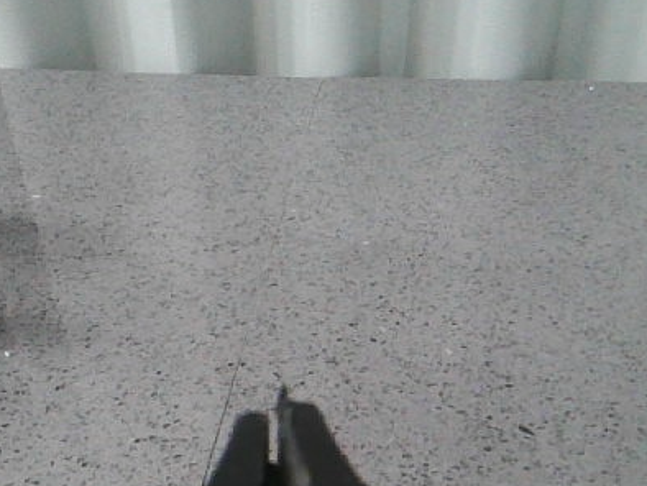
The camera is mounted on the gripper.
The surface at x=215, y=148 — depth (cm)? Estimated at 54.0 centimetres.
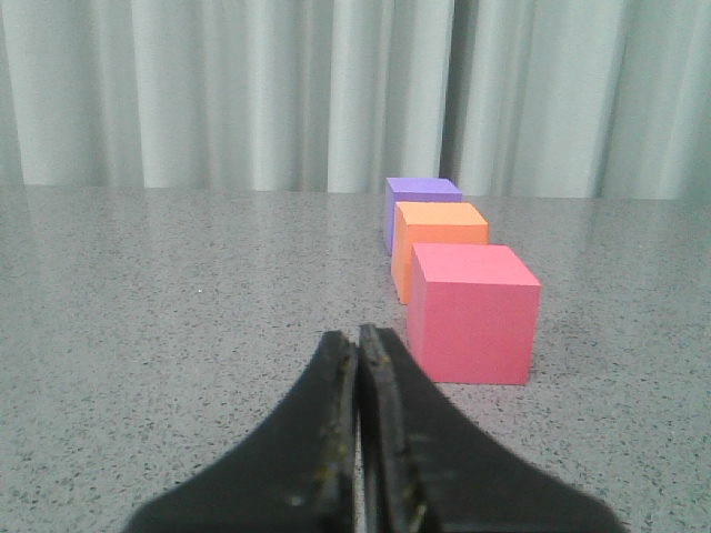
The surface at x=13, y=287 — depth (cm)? Estimated at 39.7 centimetres.
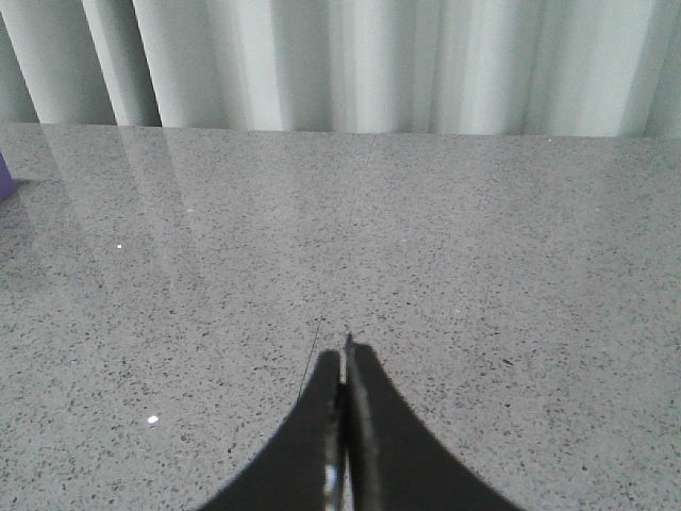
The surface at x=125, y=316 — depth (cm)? Estimated at 37.6 centimetres.
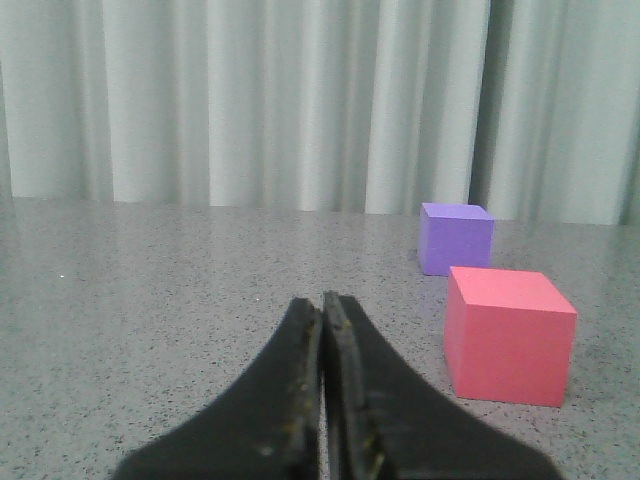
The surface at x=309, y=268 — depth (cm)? Estimated at 49.1 centimetres.
